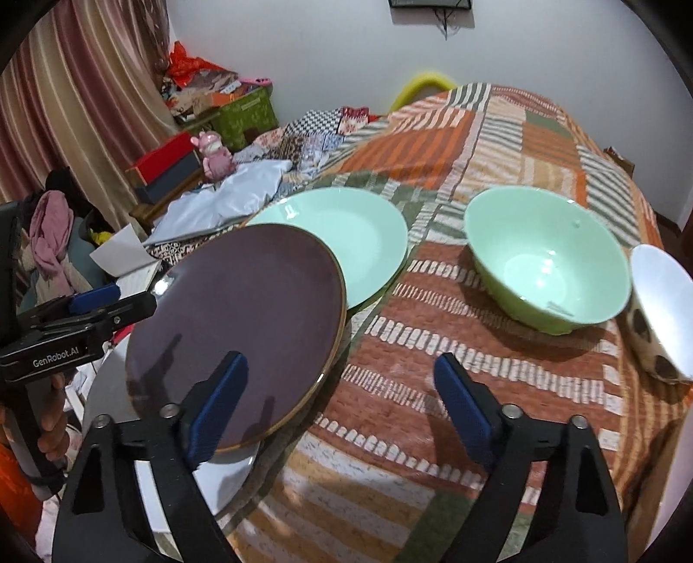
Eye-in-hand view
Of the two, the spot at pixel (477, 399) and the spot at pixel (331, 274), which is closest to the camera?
spot at pixel (477, 399)
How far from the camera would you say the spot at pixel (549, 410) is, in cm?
10.8
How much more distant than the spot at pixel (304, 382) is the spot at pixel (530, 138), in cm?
19.0
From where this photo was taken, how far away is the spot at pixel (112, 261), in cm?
53.6
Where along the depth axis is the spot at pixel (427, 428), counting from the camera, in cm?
12.8
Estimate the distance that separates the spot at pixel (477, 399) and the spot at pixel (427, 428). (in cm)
6.8
